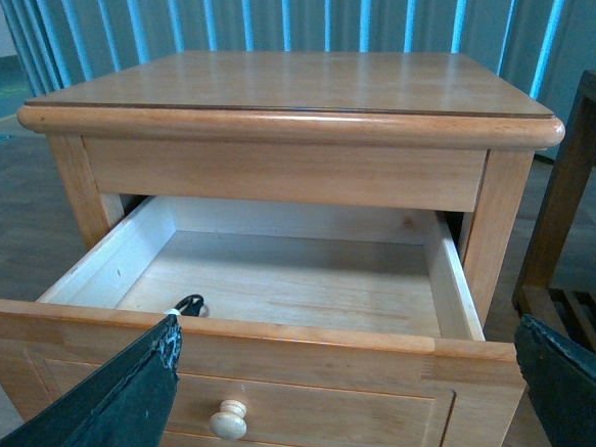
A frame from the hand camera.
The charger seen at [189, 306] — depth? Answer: ~39.4 centimeters
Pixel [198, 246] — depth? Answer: ~52.9 centimeters
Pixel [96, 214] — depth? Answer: ~43.6 centimeters
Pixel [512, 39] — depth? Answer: ~143.3 centimeters
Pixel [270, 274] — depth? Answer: ~47.2 centimeters
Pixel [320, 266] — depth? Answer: ~48.3 centimeters
